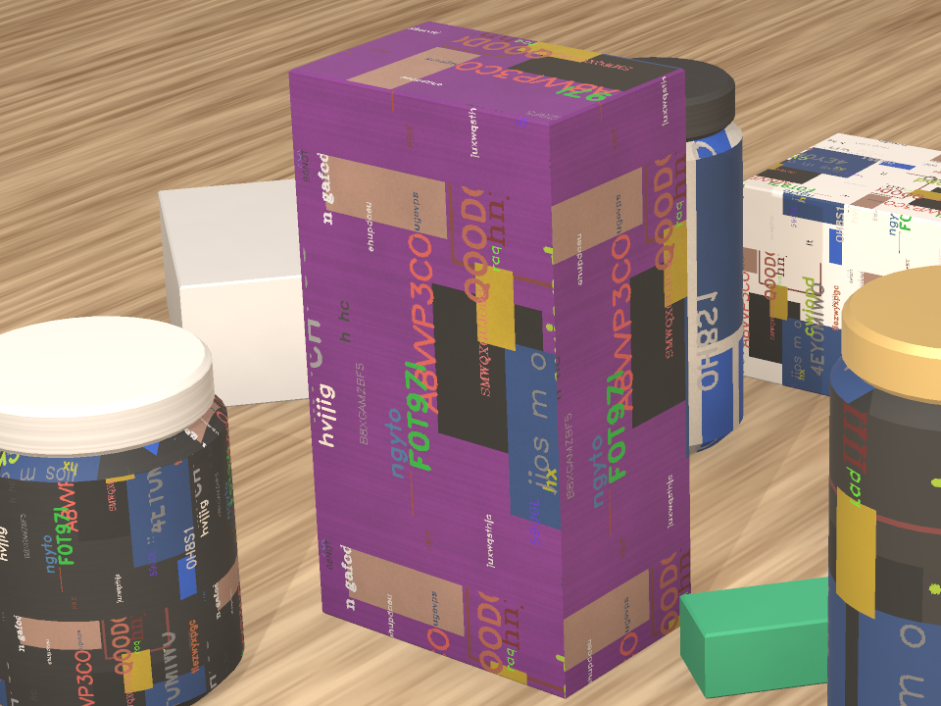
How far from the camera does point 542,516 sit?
839mm

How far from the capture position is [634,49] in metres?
1.49

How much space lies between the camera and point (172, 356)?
84.7 cm

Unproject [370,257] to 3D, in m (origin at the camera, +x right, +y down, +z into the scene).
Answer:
(-0.029, -0.028, 0.852)

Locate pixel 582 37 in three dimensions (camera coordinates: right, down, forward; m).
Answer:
(0.058, -0.162, 1.513)

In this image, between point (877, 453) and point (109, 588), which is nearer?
point (877, 453)

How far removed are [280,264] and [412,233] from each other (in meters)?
0.24

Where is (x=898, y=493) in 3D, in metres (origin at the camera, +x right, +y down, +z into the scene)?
(0.108, 0.035, 0.742)

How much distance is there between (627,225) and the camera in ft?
2.72

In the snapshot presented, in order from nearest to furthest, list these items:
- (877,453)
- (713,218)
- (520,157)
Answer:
(877,453) → (520,157) → (713,218)

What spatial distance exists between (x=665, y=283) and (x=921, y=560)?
14.1 centimetres

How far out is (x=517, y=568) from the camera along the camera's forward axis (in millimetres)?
852

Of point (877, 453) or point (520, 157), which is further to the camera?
point (520, 157)

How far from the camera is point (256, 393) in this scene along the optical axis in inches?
42.18

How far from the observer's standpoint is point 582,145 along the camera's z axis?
0.81 metres

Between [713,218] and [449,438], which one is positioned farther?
[713,218]

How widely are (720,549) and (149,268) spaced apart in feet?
1.17

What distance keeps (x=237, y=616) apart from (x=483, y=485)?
8.5cm

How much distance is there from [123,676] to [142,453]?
0.218 ft

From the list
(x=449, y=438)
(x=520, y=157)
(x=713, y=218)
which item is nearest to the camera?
(x=520, y=157)

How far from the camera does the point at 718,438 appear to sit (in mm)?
1016

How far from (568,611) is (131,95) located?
661 millimetres

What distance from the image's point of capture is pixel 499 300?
824 millimetres
